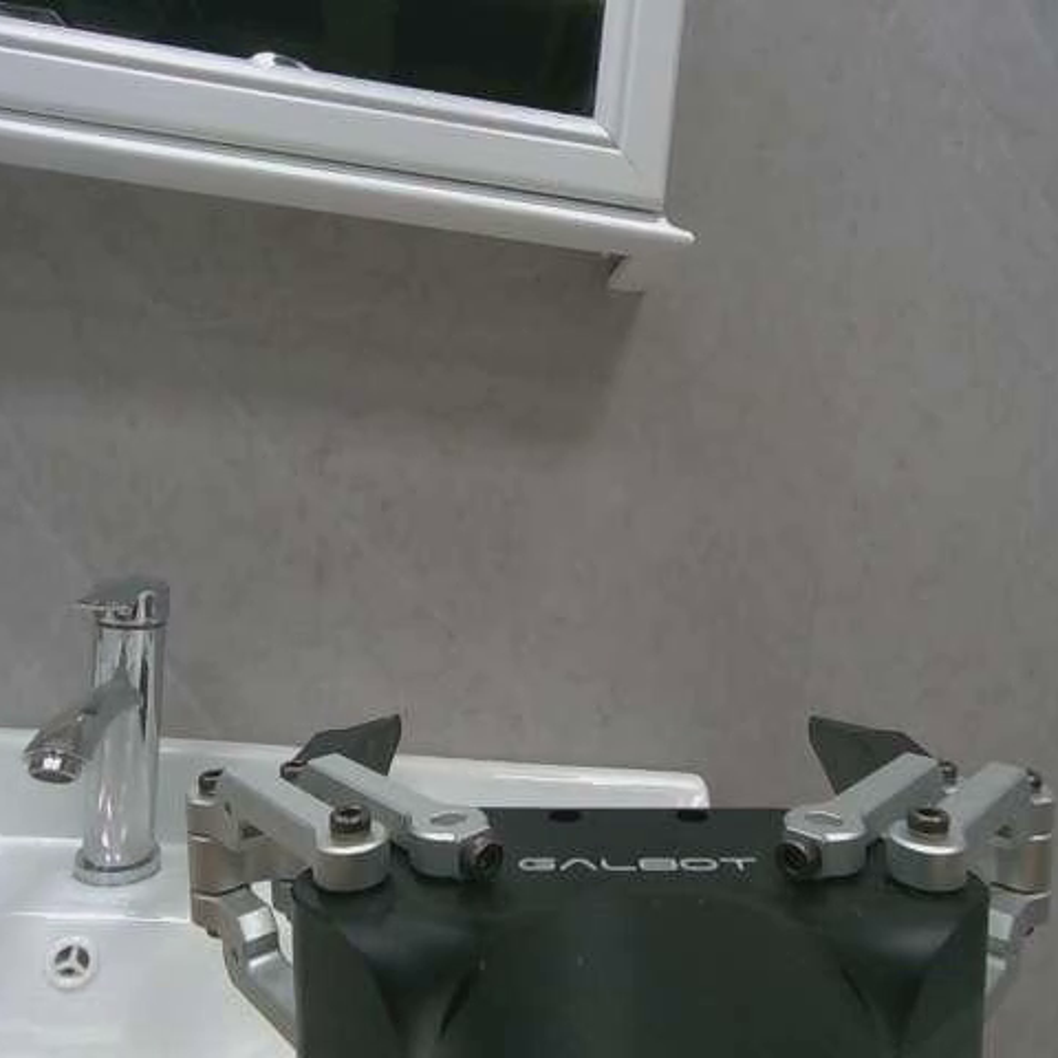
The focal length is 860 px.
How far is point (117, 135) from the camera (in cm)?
49.2
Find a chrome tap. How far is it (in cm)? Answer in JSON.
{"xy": [124, 730], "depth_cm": 53.3}
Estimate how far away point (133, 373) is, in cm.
60.4
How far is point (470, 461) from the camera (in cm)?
64.1
